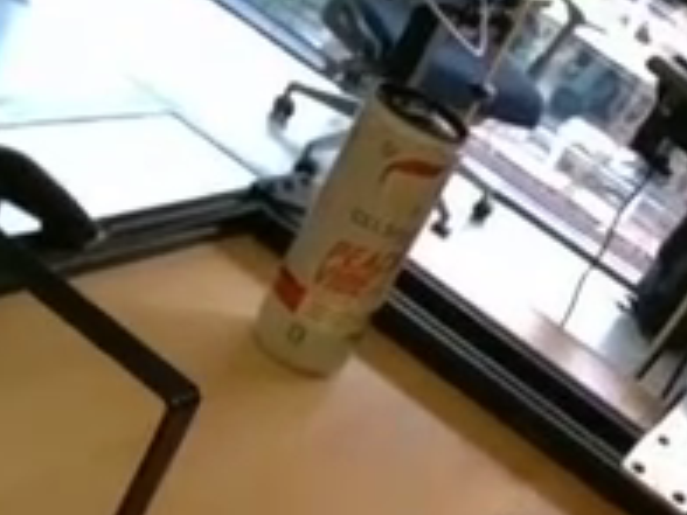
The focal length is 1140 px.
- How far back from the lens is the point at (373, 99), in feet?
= 1.9
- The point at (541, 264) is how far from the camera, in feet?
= 10.9
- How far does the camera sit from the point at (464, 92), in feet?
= 8.2
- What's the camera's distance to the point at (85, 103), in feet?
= 9.6
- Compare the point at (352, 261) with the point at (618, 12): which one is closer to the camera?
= point at (352, 261)
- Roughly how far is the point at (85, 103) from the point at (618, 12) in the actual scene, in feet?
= 4.9
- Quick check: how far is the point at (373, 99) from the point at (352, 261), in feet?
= 0.3
